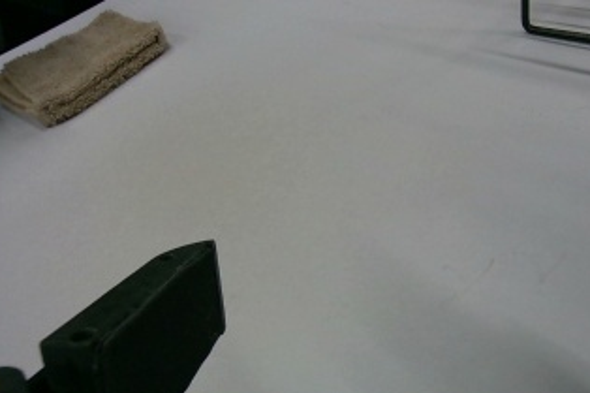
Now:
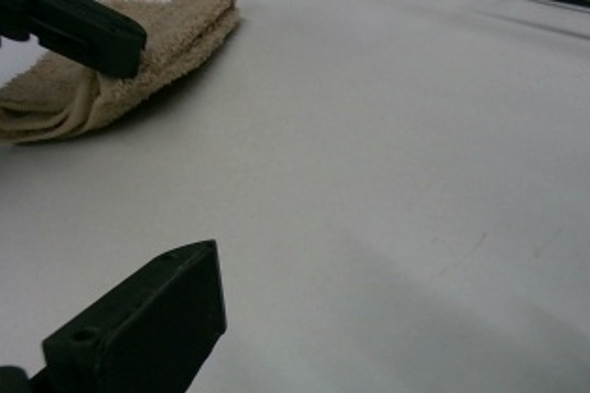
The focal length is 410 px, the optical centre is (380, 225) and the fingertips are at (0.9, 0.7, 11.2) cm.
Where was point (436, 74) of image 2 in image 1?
[444, 109]
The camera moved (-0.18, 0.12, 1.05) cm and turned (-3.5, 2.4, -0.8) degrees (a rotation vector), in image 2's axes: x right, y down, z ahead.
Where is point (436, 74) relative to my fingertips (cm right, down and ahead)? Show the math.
Same point in image 1: (444, 109)
Lens distortion: small
Without the rotation = (444, 109) rotated by (3.5, -2.4, 0.8) degrees = (429, 83)
Parallax in y = 83 - 74 = 9 px, too small to triangulate
Estimated depth: about 20.4 cm
Right of the camera = (x - centre x) * depth / focal length = (436 - 380) * 20.4 / 410 = 2.8 cm
Down from the camera = (y - centre y) * depth / focal length = (74 - 225) * 20.4 / 410 = -7.5 cm
From the fingertips = (right, down, depth) - fingertips = (2.8, -7.5, 20.4) - (0.9, 0.7, 11.2) = (1.9, -8.2, 9.2) cm
Between the fingers? no
